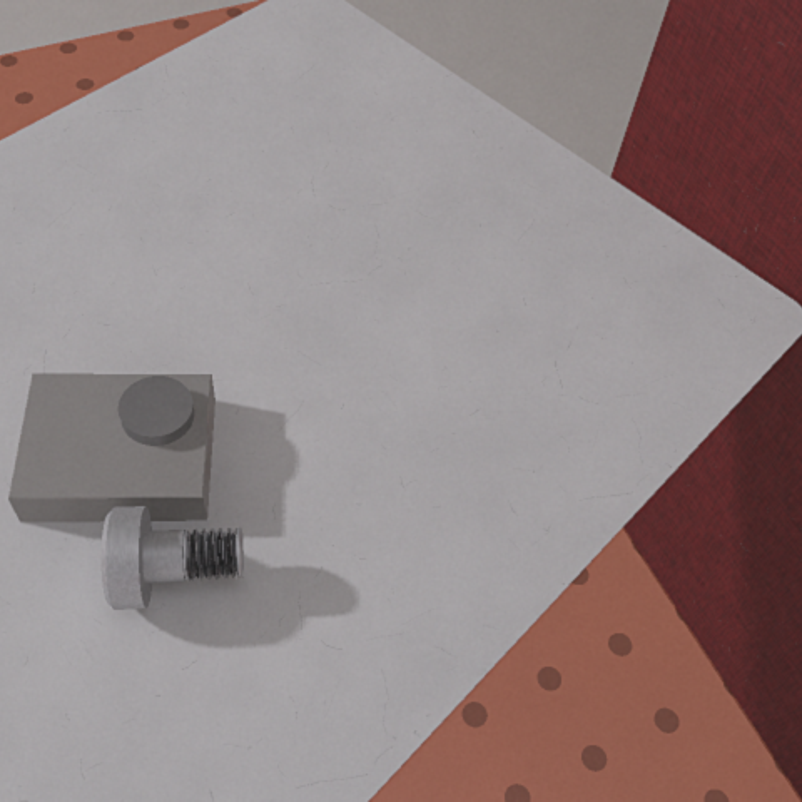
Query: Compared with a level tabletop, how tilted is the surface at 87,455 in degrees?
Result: ~0°
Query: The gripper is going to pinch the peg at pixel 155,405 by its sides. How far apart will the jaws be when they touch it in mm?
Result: ~30 millimeters
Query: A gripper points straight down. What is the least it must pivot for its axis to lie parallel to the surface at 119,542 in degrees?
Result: ~82°
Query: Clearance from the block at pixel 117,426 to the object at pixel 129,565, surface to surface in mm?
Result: ~6 millimeters
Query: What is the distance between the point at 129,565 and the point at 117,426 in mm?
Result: ~71 millimeters
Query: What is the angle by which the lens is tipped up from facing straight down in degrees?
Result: ~34°
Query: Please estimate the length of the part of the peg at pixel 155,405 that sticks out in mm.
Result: ~7 millimeters
